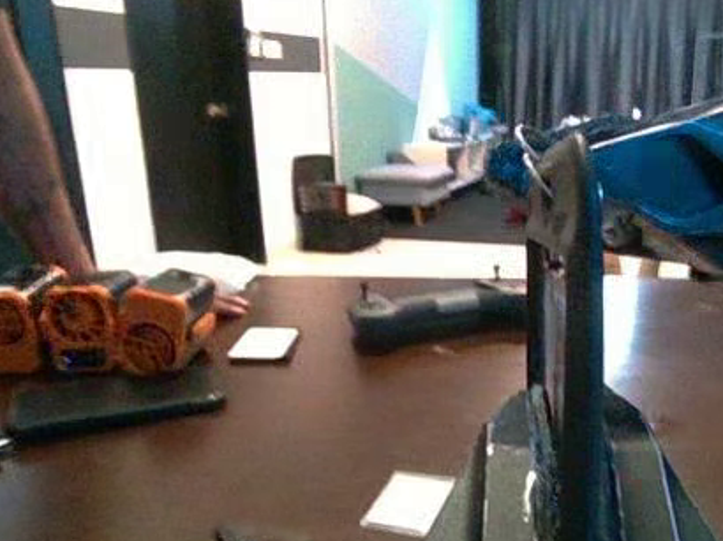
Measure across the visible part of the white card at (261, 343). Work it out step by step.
Actual span ≈ 5.5 cm
Opposite edges: (237, 343), (293, 343)
Span in pixels = 293 - 237 = 56 px
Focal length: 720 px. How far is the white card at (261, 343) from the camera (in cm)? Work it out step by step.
Depth = focal length * actual span / span in pixels = 720 * 5.5 / 56 = 70.7 cm
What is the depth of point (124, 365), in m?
0.626
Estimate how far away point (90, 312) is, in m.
0.625
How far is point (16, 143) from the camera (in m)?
0.661
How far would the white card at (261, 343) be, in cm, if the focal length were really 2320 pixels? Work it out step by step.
Depth = focal length * actual span / span in pixels = 2320 * 5.5 / 56 = 227.9 cm
